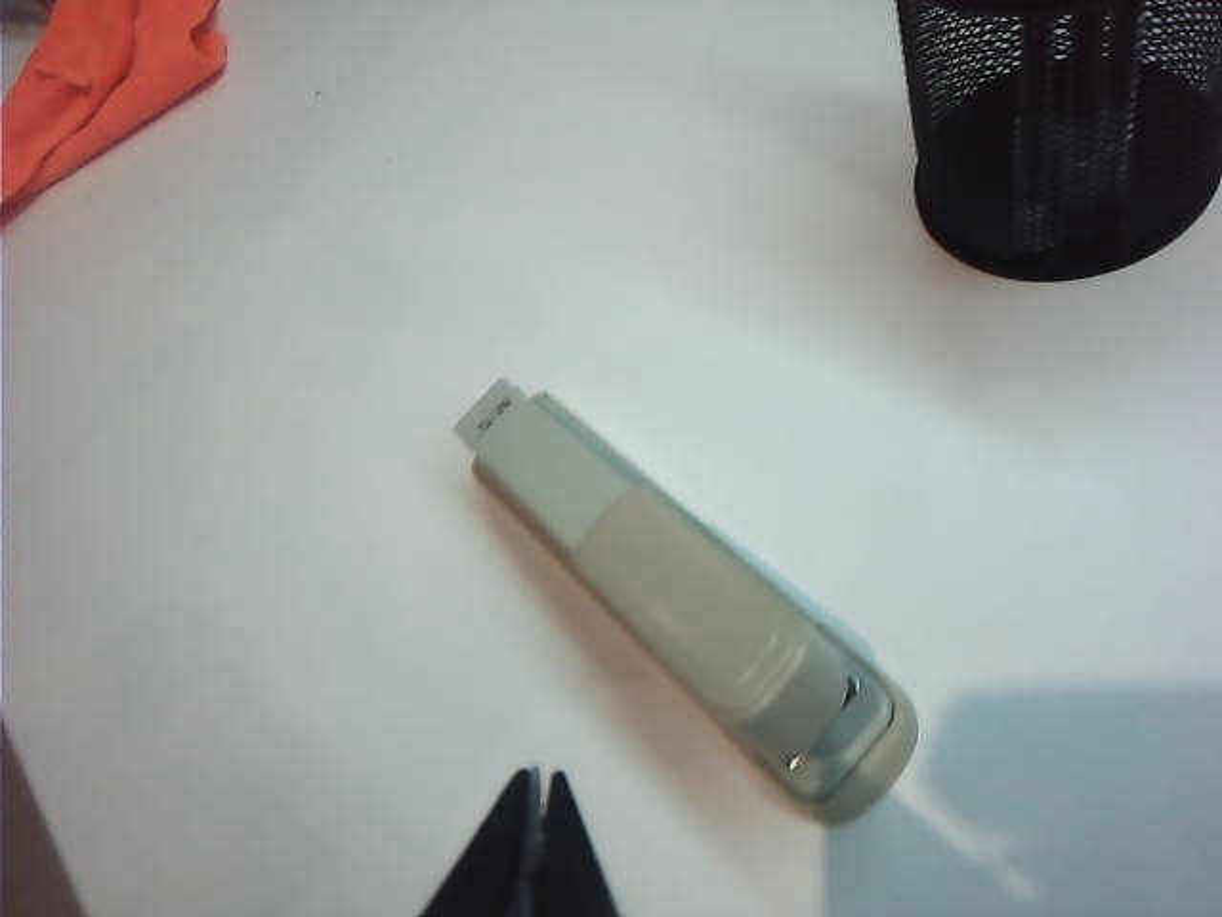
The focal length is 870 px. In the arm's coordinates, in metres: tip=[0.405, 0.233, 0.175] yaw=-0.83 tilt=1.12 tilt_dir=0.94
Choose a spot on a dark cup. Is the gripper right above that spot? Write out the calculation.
Dark cup: at (1066, 115)
Going straight down, the gripper lands at: (804, 894)
Gap right in the picture ≈ 0.090 m
Gap up in the picture ≈ 0.166 m
Picture right, in the arm's axes = (cos(yaw), sin(yaw)) = (cos(-0.83), sin(-0.83)) = (0.675, -0.738)
Picture up, in the arm's axes = (-sin(yaw), cos(yaw)) = (0.738, 0.675)
Move = gap right * picture right + gap up * picture up = 0.090 * (0.675, -0.738) + 0.166 * (0.738, 0.675) = (0.183, 0.046) m
Target = tip + move = (0.405, 0.233) + (0.183, 0.046) = (0.588, 0.279) m
Distance to move = sqrt(0.183^2 + 0.046^2) = 0.189 m
Lined up (within 0.02 m)? 0.189 >= 0.02, so no
